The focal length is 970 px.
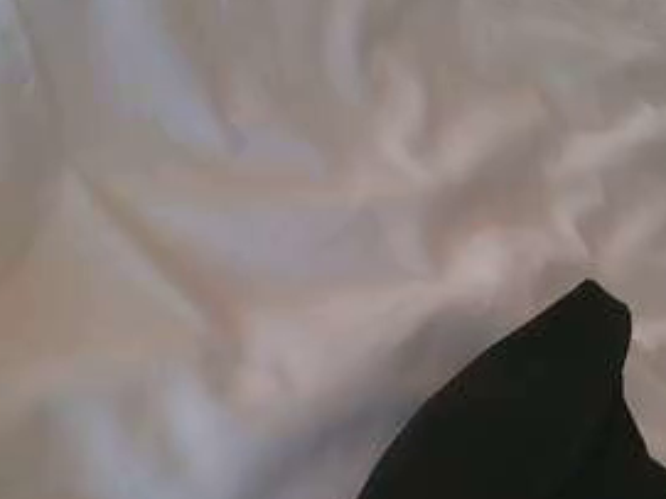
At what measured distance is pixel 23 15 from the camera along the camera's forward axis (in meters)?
0.262

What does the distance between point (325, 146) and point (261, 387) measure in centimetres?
11.8

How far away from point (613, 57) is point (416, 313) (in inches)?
16.46

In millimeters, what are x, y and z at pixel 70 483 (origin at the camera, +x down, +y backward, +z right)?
(50, -209, -56)

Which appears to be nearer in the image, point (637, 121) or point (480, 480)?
point (480, 480)

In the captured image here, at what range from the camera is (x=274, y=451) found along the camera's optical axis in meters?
0.252

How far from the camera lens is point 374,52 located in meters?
0.414

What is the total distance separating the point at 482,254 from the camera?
1.224 feet

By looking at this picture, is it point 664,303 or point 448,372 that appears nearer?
point 448,372

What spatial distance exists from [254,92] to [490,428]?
0.462 ft

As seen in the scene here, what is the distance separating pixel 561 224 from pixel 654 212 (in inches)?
4.92

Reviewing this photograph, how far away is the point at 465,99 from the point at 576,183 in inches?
3.54

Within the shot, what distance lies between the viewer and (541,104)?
53.7 centimetres

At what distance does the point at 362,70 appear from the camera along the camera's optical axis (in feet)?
1.305

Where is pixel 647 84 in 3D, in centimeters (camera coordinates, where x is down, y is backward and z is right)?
(-11.9, -70.5, 22.8)

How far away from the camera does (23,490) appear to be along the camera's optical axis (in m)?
0.200

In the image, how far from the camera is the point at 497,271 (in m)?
0.368

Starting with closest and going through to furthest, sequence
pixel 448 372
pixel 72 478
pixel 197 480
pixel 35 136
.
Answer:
pixel 72 478
pixel 197 480
pixel 35 136
pixel 448 372

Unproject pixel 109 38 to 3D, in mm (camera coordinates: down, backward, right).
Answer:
(-59, -285, -62)

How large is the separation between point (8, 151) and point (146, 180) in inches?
1.70

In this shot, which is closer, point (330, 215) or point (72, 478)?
point (72, 478)

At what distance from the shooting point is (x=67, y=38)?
0.272m

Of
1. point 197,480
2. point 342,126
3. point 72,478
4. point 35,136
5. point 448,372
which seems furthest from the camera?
point 342,126
